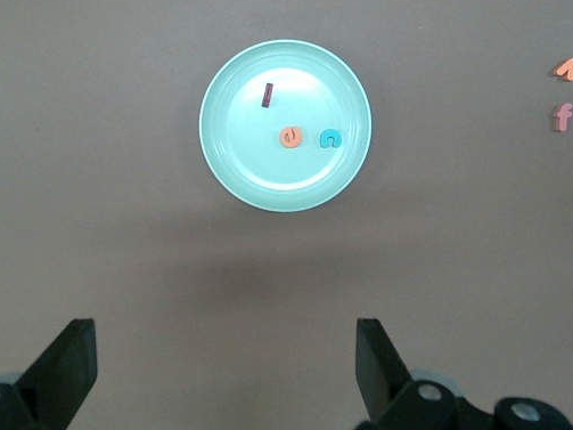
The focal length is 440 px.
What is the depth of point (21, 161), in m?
0.542
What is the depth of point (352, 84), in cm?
50.0
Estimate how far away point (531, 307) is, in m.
0.551
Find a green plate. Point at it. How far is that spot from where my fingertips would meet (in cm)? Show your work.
Where the fingertips would meet: pixel (227, 328), depth ≈ 16.4 cm
Green plate: pixel (318, 96), depth ≈ 52.2 cm
Forward = object depth - fingertip depth = 52.2 - 16.4 = 35.8 cm
Right of the fingertips ≈ 8.5 cm
Down from the fingertips ≈ -13.9 cm
Total distance = √(forward² + right² + down²) = √(35.8² + 8.5² + (-13.9)²) = 39.3 cm
